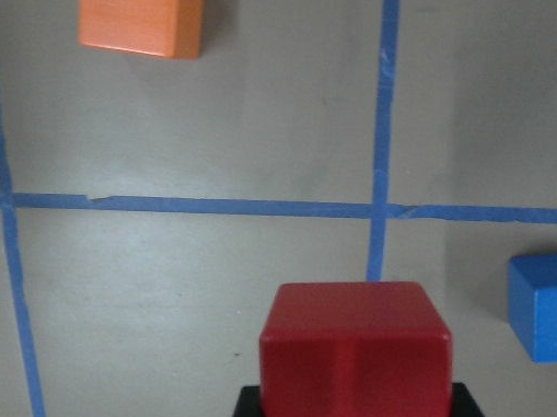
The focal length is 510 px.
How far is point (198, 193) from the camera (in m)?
0.326
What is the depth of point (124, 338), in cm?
36.0
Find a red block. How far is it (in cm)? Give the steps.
Pixel: (357, 354)
Edge pixels: (262, 386), (450, 386)
Size in pixels = 450 − 262 = 188 px
Real size ≈ 4.9 cm
Distance = focal length × real size ÷ size in pixels = 510 × 4.9 ÷ 188 = 13.3 cm
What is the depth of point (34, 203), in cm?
33.3
